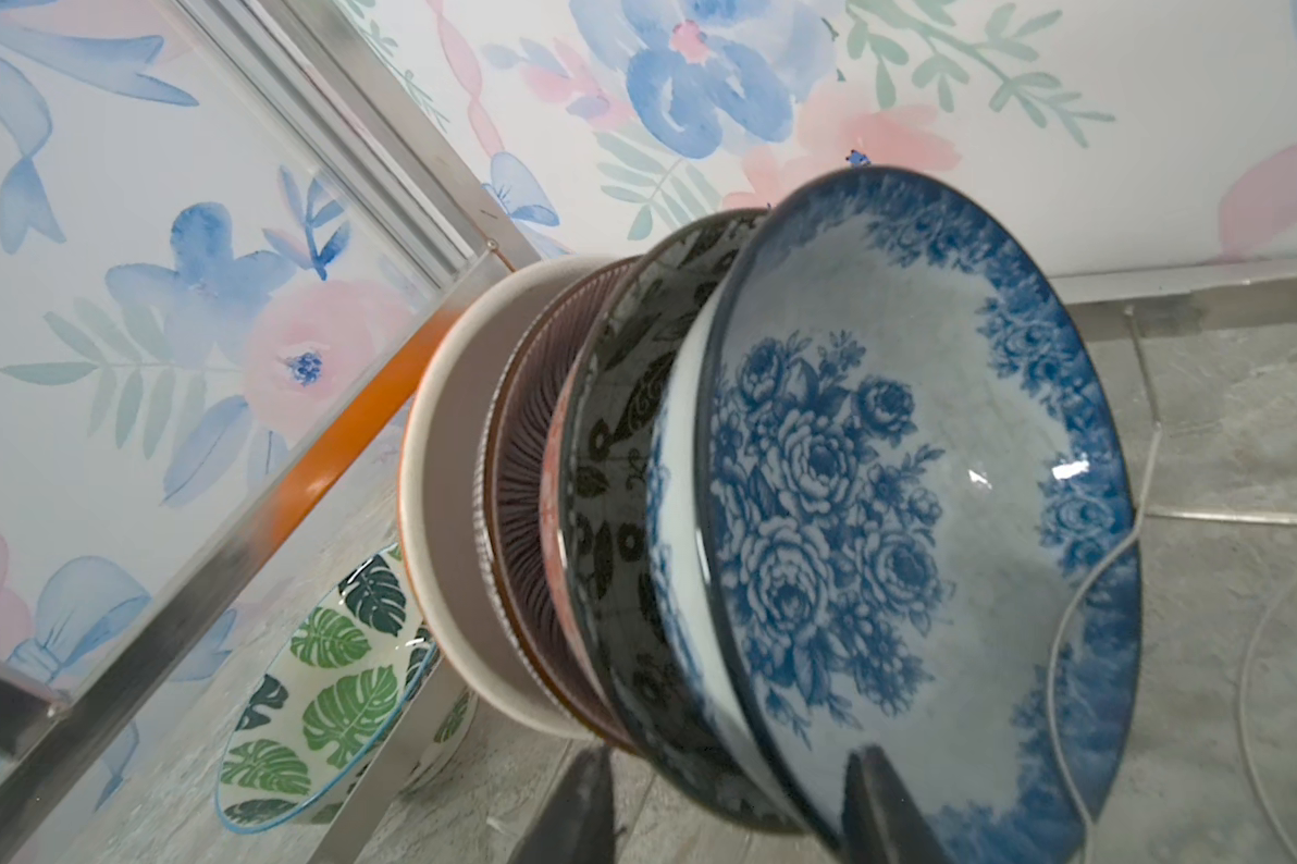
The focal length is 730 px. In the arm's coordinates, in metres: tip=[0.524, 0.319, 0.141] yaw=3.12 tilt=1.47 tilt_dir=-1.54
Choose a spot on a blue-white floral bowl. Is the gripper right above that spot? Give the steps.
Blue-white floral bowl: pixel (848, 511)
Spot straight below the gripper: below the picture
Gap right in the picture ≈ 0.019 m
Gap up in the picture ≈ 0.055 m
Picture right, in the arm's axes = (cos(yaw), sin(yaw)) = (cos(3.12), sin(3.12)) = (-1.000, 0.022)
Picture up, in the arm's axes = (-sin(yaw), cos(yaw)) = (-0.022, -1.000)
Move = gap right × picture right + gap up × picture up = 0.019 × (-1.000, 0.022) + 0.055 × (-0.022, -1.000) = (-0.020, -0.055) m
New position = tip + move = (0.524, 0.319) + (-0.020, -0.055) = (0.504, 0.264) m
Length of the move = √((-0.020)² + (-0.055)²) = 0.059 m
Lined up (within 0.02 m)? 0.059 ≥ 0.02, so no
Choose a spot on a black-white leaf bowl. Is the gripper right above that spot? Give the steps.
Black-white leaf bowl: pixel (622, 444)
Spot straight below the gripper: below the picture
Gap right in the picture ≈ -0.005 m
Gap up in the picture ≈ 0.045 m
Picture right, in the arm's axes = (cos(yaw), sin(yaw)) = (cos(3.12), sin(3.12)) = (-1.000, 0.022)
Picture up, in the arm's axes = (-sin(yaw), cos(yaw)) = (-0.022, -1.000)
Move = gap right × picture right + gap up × picture up = -0.005 × (-1.000, 0.022) + 0.045 × (-0.022, -1.000) = (0.004, -0.045) m
New position = tip + move = (0.524, 0.319) + (0.004, -0.045) = (0.528, 0.274) m
Length of the move = √(0.004² + (-0.045)²) = 0.045 m
Lined up (within 0.02 m)? 0.045 ≥ 0.02, so no
